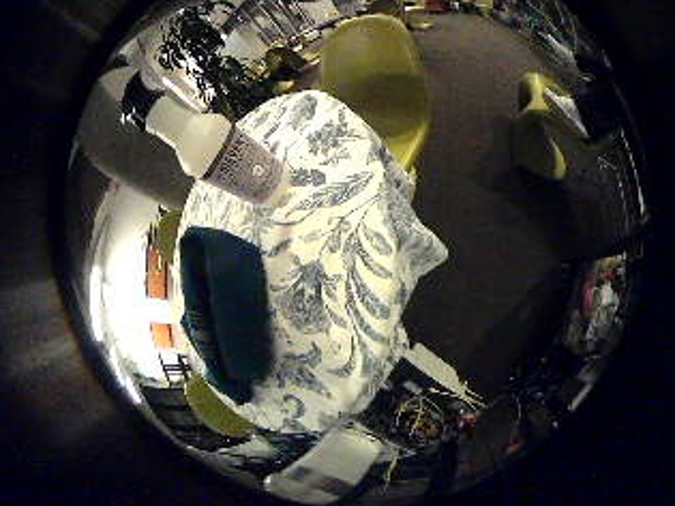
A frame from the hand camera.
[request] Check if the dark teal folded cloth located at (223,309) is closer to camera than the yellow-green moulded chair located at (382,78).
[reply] yes
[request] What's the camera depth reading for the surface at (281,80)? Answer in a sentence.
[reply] Judging by eye, the surface at (281,80) is 191.6 cm from the camera.
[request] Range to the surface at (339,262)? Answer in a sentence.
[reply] From the lens, the surface at (339,262) is about 17.7 cm away.
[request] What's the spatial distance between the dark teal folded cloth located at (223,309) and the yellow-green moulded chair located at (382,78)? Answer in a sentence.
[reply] Going straight from the dark teal folded cloth located at (223,309) to the yellow-green moulded chair located at (382,78) covers 71.9 cm.
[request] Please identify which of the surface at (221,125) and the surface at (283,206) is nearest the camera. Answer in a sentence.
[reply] When the surface at (221,125) and the surface at (283,206) are compared by distance to the camera, the closer is the surface at (221,125).
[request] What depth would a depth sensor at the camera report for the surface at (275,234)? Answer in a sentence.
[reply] Judging by eye, the surface at (275,234) is 23.1 cm from the camera.
